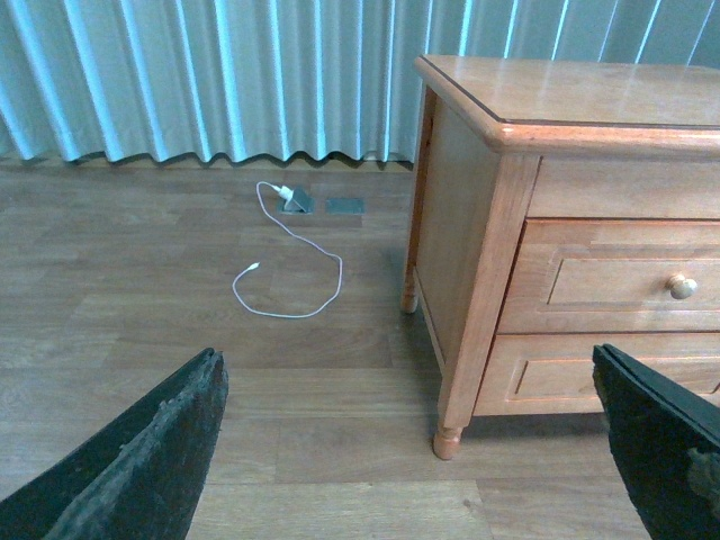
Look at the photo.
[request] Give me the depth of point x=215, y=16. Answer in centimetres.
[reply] 141.9 centimetres
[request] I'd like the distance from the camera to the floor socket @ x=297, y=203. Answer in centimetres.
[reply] 143.2 centimetres
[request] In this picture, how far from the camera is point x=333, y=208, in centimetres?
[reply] 144.6 centimetres
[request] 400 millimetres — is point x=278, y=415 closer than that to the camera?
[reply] no
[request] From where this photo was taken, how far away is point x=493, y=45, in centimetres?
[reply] 153.2 centimetres
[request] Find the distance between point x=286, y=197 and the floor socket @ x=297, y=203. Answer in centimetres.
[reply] 5.0 centimetres
